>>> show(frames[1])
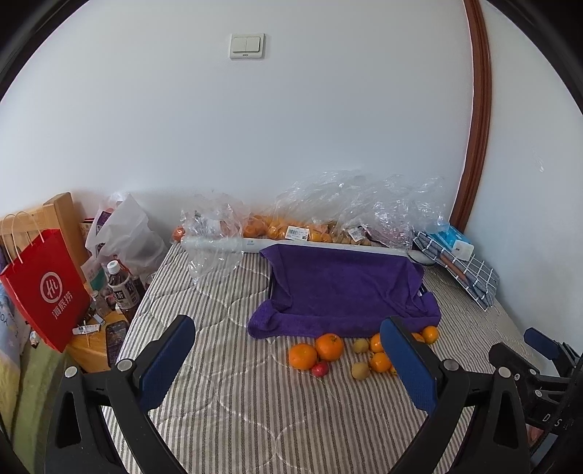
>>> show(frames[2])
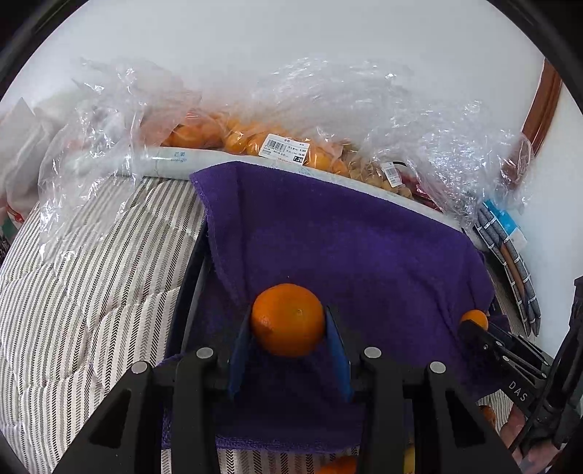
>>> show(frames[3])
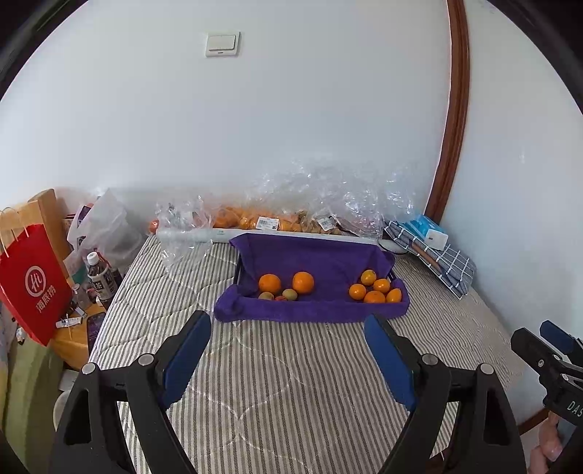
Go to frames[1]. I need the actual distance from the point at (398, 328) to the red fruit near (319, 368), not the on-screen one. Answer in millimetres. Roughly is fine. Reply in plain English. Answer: About 225 millimeters, straight-line.
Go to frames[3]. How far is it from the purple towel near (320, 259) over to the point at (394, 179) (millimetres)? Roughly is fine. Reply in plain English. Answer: Close to 297 millimeters.
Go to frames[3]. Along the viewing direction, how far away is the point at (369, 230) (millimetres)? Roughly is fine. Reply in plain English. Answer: Somewhere near 572 millimeters.
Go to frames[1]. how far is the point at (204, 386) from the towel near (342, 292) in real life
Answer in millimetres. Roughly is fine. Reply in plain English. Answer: Just about 308 millimeters.
